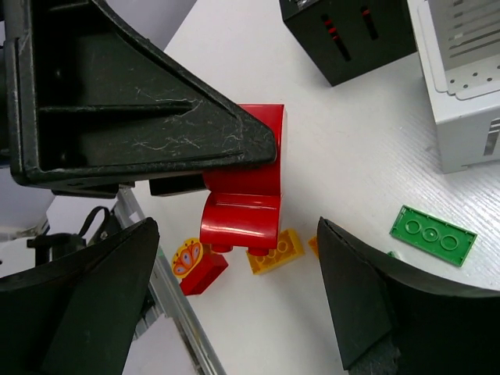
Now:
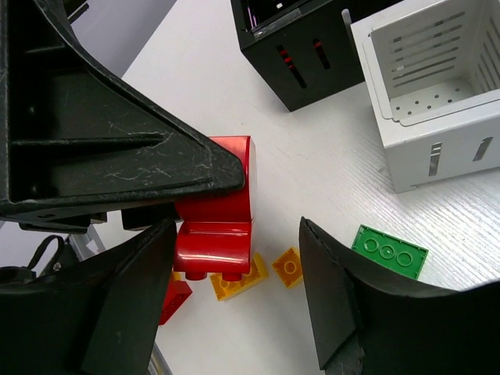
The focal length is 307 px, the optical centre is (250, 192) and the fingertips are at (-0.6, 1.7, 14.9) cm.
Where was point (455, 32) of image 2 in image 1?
out of view
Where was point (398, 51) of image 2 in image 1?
[458, 16]
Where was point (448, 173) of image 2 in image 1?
out of view
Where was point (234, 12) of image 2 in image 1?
out of view
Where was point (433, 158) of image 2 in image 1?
[490, 136]
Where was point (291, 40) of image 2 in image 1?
[336, 8]
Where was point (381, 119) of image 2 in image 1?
[434, 93]
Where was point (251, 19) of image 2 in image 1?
out of view
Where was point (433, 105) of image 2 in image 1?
[494, 77]
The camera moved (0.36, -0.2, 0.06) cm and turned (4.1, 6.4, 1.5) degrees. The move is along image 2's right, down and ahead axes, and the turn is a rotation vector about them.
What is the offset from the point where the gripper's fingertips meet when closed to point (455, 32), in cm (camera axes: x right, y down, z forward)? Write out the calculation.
In image 1: out of view, so can't triangulate
Depth ≈ 23.1 cm
Right of the camera ≈ 15.6 cm
Down from the camera ≈ -12.2 cm
From the fingertips = (right, down, depth) − fingertips = (15.6, -12.2, 23.1) − (-0.6, 1.7, 14.9) = (16.2, -13.9, 8.2) cm
Between the fingers? no
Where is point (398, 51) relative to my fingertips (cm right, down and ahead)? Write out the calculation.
In image 1: (458, 16)
Lens distortion: small
Corrected for the turn = (458, 16) rotated by (-4.1, -6.4, -1.5) degrees = (401, 50)
Disparity in x = 401 − 398 = 3 px, too small to triangulate
Depth ≈ 24.4 cm
Right of the camera ≈ 12.0 cm
Down from the camera ≈ -11.4 cm
From the fingertips = (right, down, depth) − fingertips = (12.0, -11.4, 24.4) − (-0.6, 1.7, 14.9) = (12.6, -13.1, 9.5) cm
Between the fingers? no
